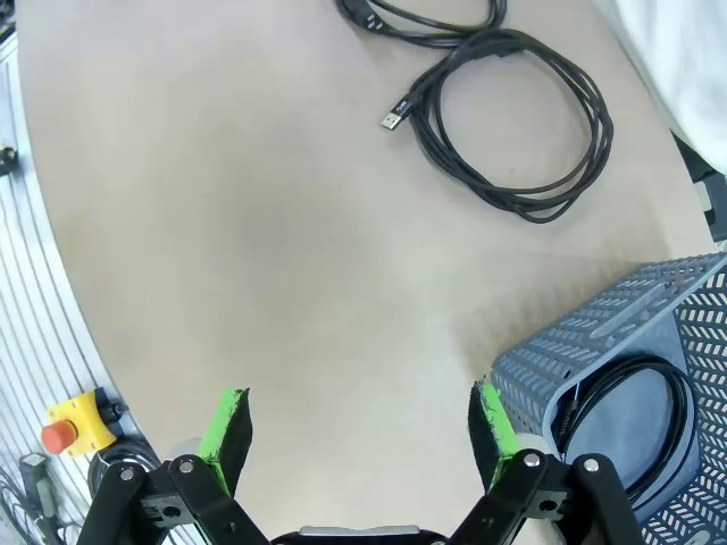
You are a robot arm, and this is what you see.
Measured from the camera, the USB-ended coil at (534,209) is 0.31m away.
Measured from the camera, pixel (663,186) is 0.32m away.
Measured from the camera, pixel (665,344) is 0.32m away.
